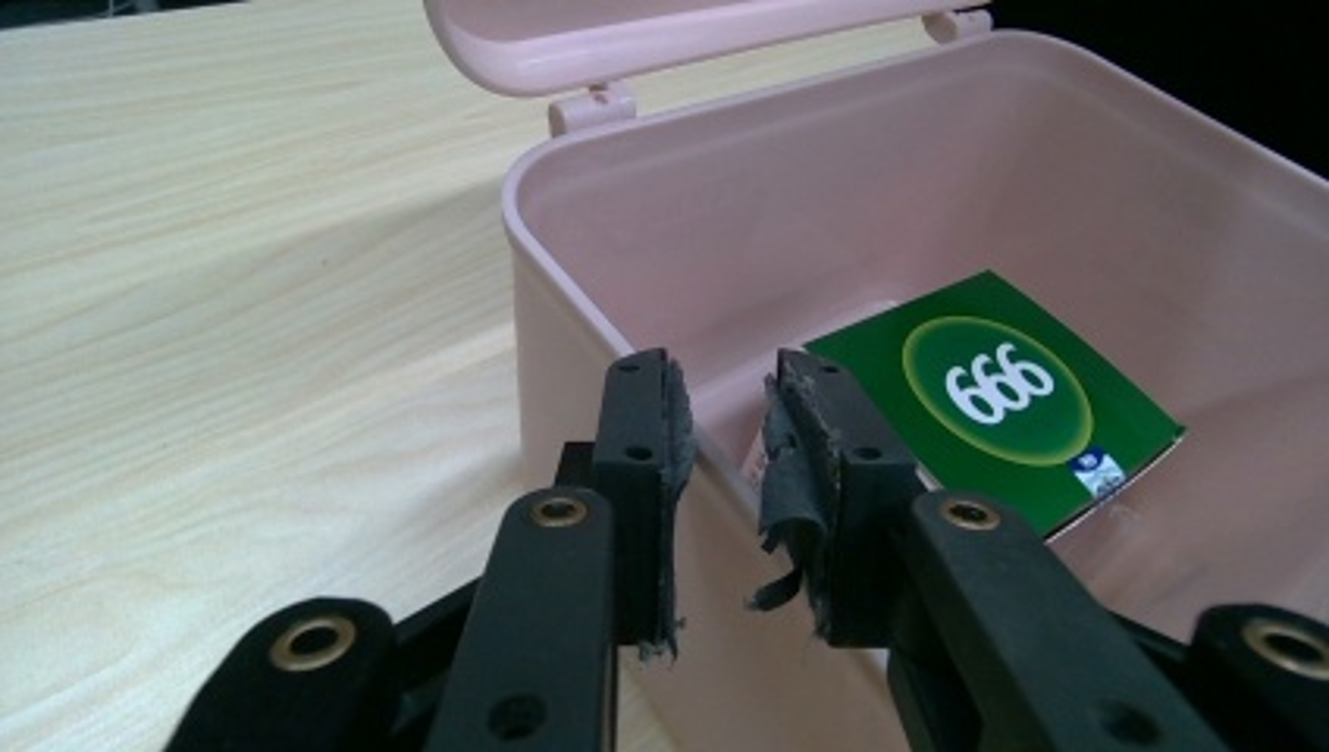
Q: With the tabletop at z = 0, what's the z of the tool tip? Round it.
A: 0.12 m
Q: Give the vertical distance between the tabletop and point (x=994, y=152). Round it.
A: 0.09 m
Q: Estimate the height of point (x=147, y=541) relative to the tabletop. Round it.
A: 0.00 m
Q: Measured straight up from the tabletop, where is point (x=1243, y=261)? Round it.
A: 0.10 m
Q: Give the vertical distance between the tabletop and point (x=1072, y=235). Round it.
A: 0.07 m
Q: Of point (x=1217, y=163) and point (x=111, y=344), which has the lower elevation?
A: point (x=111, y=344)
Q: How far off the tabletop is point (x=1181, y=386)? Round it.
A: 0.05 m
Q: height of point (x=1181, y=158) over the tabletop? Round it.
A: 0.11 m
